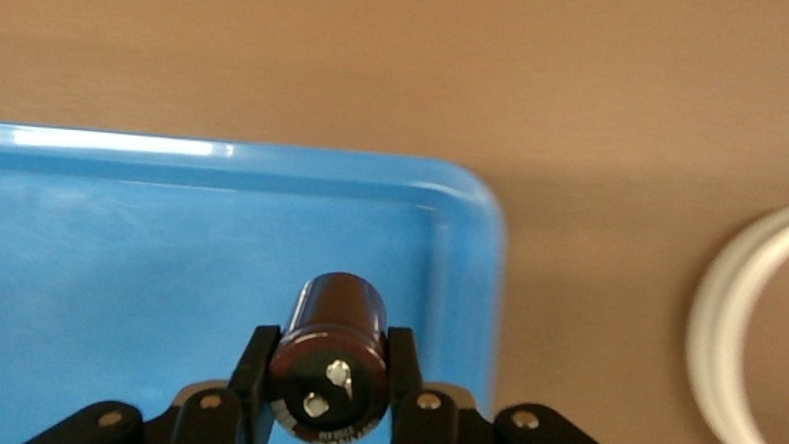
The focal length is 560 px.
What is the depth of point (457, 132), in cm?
29.7
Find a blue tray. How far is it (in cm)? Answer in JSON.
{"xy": [120, 250], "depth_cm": 28.1}
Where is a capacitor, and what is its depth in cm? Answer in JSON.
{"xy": [333, 353], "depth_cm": 13.3}
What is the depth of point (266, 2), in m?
0.29
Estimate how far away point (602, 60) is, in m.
0.30
